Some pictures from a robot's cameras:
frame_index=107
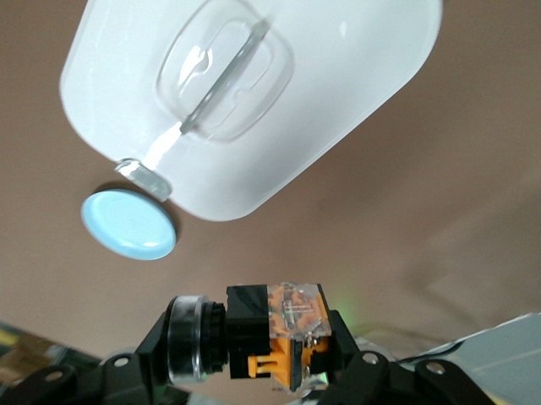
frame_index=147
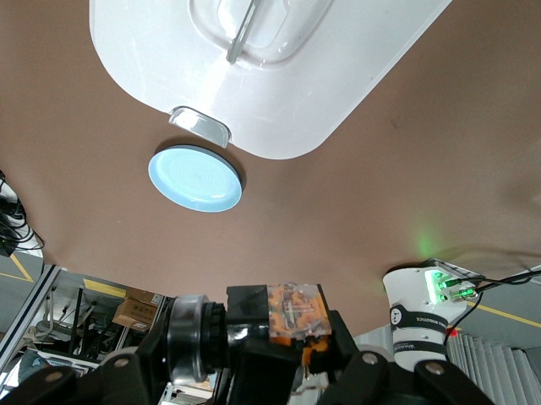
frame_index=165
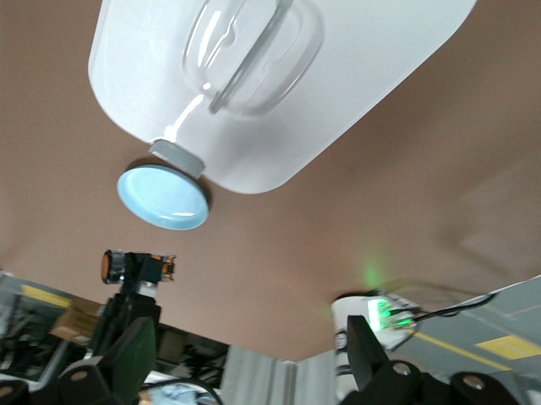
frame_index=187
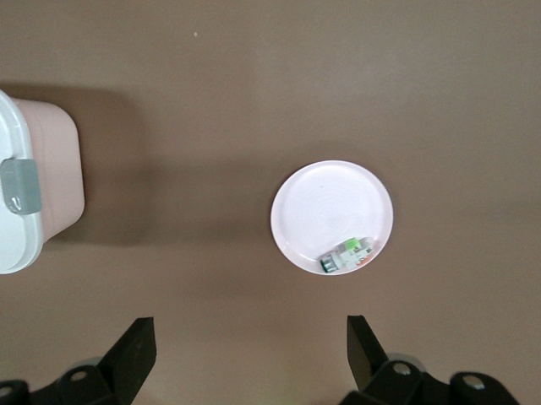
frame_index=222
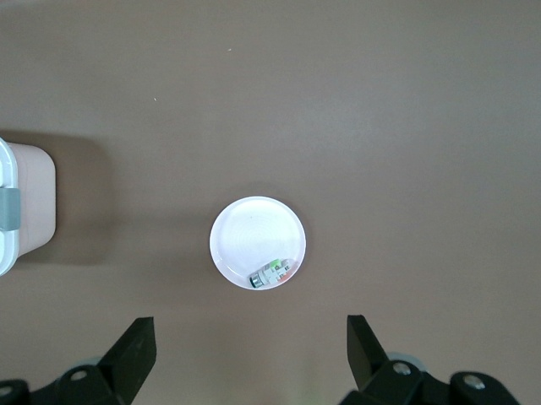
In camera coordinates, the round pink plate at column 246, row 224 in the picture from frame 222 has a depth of 25 in.
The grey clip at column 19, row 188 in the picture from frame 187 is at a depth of 15 in.
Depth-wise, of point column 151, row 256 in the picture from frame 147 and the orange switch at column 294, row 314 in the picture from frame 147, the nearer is the orange switch at column 294, row 314 in the picture from frame 147.
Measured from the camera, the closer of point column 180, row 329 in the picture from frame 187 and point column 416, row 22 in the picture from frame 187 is point column 416, row 22 in the picture from frame 187.
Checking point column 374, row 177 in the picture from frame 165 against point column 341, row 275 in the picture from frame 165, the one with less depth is point column 374, row 177 in the picture from frame 165.
